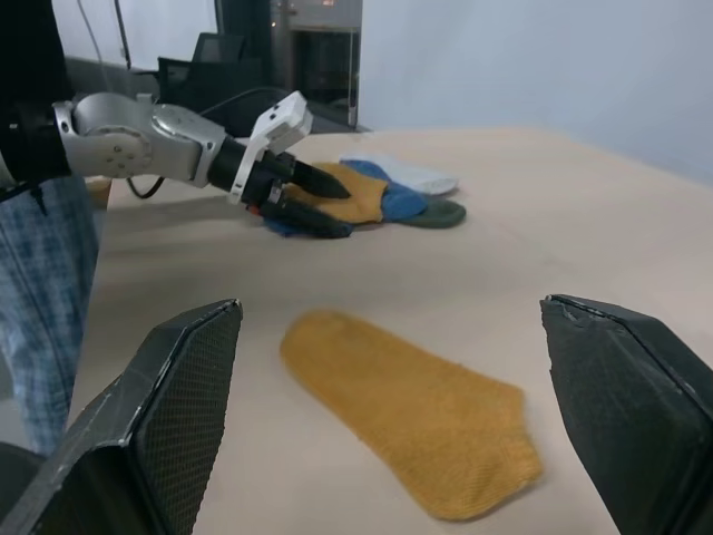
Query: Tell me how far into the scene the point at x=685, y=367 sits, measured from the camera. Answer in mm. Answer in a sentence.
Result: The camera sees the point at x=685, y=367 at a depth of 65 mm.
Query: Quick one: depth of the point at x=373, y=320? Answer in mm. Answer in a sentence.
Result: From the look of it, the point at x=373, y=320 is 300 mm from the camera.
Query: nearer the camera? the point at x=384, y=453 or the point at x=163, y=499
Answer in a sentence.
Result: Measured from the camera, the closer of the point at x=384, y=453 and the point at x=163, y=499 is the point at x=163, y=499.
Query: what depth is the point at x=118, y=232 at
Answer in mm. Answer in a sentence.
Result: The scene depth at the point at x=118, y=232 is 399 mm.
